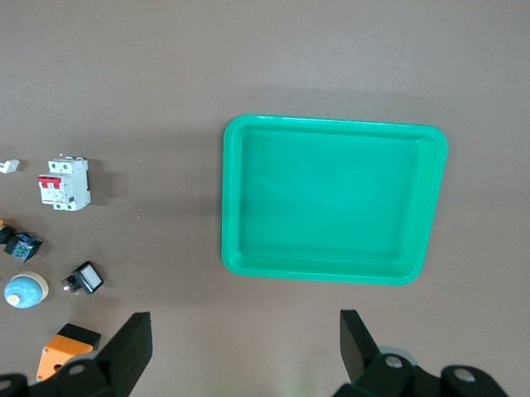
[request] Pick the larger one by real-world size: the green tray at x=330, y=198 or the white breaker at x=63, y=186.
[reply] green tray
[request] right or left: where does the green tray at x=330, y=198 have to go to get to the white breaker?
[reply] left
